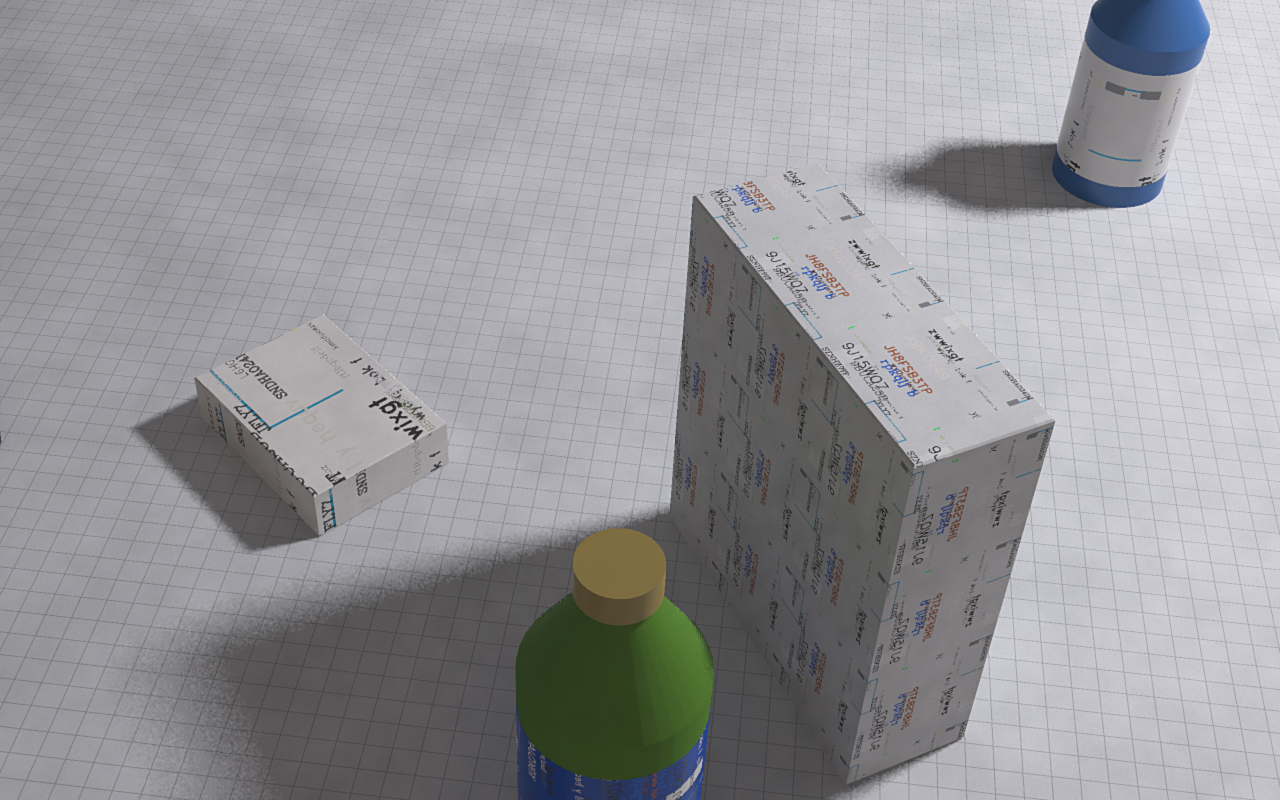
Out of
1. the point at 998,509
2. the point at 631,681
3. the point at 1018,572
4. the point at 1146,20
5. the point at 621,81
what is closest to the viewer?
the point at 631,681

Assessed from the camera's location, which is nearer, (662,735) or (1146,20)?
(662,735)

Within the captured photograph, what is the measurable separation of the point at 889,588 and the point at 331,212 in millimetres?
474

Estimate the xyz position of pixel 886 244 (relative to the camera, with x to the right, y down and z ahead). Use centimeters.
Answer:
(9.5, -6.0, 64.2)

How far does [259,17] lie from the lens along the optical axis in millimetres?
1100

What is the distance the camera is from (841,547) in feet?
2.050

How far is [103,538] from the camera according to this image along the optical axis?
30.19 inches

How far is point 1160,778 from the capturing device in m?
0.693

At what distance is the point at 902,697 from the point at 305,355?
34.4cm

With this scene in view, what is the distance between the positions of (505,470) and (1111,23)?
420mm

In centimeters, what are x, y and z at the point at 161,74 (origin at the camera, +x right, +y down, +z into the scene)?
(-30.0, -20.4, 104.6)

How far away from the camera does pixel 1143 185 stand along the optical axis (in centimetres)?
97.3

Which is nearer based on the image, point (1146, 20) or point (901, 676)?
point (901, 676)

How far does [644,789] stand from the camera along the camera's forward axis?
56.6 centimetres

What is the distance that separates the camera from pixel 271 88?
1040 millimetres

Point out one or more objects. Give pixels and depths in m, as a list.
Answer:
- bottle (613, 683): 0.542 m

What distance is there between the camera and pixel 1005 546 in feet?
2.021

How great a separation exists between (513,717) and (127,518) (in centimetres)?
21.4
